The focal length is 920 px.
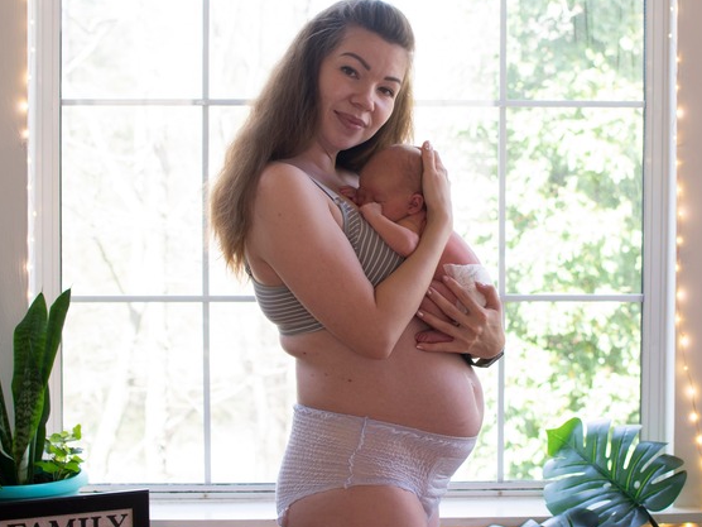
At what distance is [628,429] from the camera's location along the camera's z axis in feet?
7.30

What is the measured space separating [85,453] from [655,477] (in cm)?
145

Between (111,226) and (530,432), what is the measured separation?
1.24 metres

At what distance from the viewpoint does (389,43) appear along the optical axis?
5.44 feet

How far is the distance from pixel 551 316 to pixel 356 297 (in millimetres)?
1106

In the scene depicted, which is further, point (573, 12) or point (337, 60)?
point (573, 12)

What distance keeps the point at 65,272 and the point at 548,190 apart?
129 cm

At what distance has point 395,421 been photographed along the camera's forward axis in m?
1.57

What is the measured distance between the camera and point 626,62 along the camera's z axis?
2437 mm

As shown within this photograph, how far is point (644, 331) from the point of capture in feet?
8.00

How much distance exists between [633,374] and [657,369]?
0.07 meters

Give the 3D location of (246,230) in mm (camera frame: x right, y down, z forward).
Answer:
(-180, -57, 1599)

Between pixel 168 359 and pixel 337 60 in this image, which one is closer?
pixel 337 60

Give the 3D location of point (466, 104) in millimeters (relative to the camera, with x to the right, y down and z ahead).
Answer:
(307, -423, 2431)

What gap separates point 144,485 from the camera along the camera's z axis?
96.1 inches

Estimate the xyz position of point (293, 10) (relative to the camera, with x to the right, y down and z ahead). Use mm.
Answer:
(-150, -663, 2418)

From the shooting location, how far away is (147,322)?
7.98ft

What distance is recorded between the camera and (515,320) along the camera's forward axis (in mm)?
2454

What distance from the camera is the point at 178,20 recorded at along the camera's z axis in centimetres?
241

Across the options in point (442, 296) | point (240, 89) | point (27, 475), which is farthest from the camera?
point (240, 89)

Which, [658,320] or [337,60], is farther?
[658,320]

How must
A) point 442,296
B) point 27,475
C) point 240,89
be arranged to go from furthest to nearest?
1. point 240,89
2. point 27,475
3. point 442,296

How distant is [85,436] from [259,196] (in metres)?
1.18
